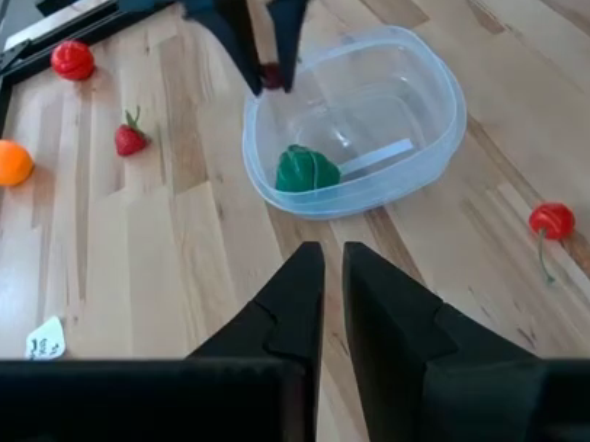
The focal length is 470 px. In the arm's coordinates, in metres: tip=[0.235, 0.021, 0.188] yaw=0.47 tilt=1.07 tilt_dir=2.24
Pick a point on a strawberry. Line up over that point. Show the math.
Strawberry: pixel (130, 137)
Spot straight below the gripper: (444, 440)
Error right in the image ≈ -0.259 m
Error up in the image ≈ 0.295 m
Image right, in the arm's axes = (cos(yaw), sin(yaw)) = (cos(0.47), sin(0.47)) = (0.892, 0.453)
Image up, in the arm's axes = (-sin(yaw), cos(yaw)) = (-0.453, 0.892)
Move = error right × image right + error up × image up = -0.259 × (0.892, 0.453) + 0.295 × (-0.453, 0.892) = (-0.365, 0.146) m
Goal = tip + move = (0.235, 0.021) + (-0.365, 0.146) = (-0.130, 0.167) m
Length of the move = √((-0.365)² + 0.146²) = 0.393 m
Lined up to begin with (within 0.02 m)? 0.393 ≥ 0.02, so no
